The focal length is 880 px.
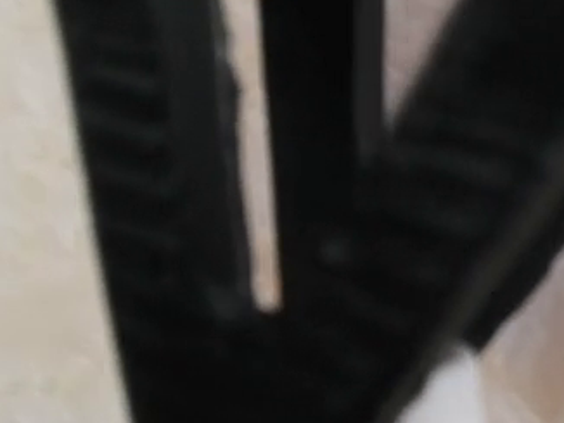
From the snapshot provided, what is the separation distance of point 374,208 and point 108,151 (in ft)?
0.065

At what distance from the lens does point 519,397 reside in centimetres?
25.1

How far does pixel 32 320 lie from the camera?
8.28 inches

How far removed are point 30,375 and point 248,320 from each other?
0.158 metres

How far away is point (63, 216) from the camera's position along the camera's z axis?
9.15 inches

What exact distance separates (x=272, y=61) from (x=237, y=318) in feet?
0.124

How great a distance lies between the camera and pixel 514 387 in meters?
0.252

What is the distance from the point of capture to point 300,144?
3.50 inches

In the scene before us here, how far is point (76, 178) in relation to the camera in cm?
24.2

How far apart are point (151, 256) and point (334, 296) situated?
14mm

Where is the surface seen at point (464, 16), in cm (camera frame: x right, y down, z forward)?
(1.0, -1.0, 4.6)

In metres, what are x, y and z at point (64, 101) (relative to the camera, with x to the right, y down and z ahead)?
(-0.064, -0.033, 0.258)

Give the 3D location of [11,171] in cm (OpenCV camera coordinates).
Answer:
(-7.3, -1.1, 23.5)

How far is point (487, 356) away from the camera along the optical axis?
25.6 cm

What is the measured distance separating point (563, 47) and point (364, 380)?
0.024 metres

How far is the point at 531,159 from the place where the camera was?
47 mm

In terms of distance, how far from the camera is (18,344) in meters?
0.205

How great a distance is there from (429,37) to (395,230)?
0.316m
